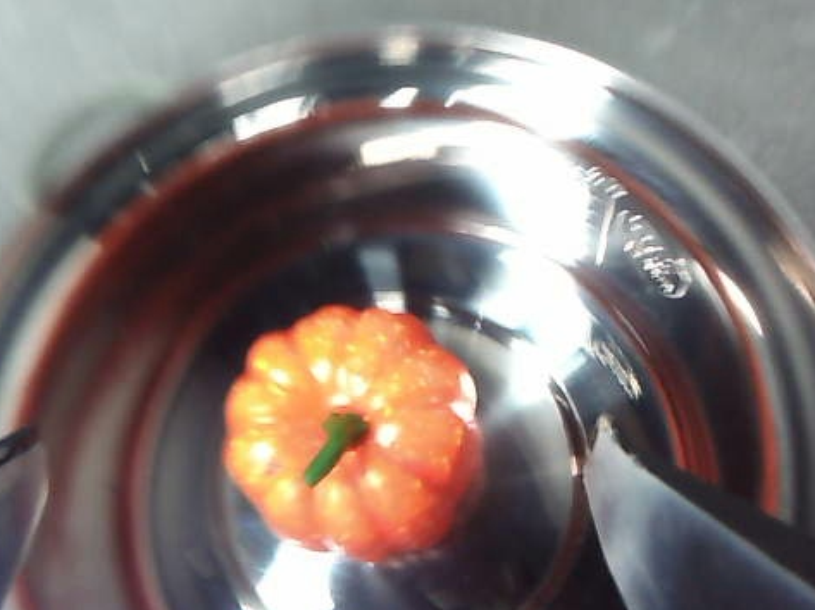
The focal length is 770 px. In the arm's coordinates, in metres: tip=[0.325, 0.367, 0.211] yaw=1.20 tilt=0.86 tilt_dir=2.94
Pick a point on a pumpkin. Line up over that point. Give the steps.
Pumpkin: at (352, 429)
Where the gripper would land: (379, 542)
Offset right in the picture ≈ -0.005 m
Offset up in the picture ≈ 0.028 m
Picture right, in the arm's axes = (cos(yaw), sin(yaw)) = (cos(1.20), sin(1.20)) = (0.362, 0.932)
Picture up, in the arm's axes = (-sin(yaw), cos(yaw)) = (-0.932, 0.362)
Move = offset right × picture right + offset up × picture up = -0.005 × (0.362, 0.932) + 0.028 × (-0.932, 0.362) = (-0.028, 0.005) m
New position = tip + move = (0.325, 0.367) + (-0.028, 0.005) = (0.297, 0.372) m
Distance to move = √((-0.028)² + 0.005²) = 0.028 m
Lined up before moving (within 0.02 m)? 0.028 ≥ 0.02, so no
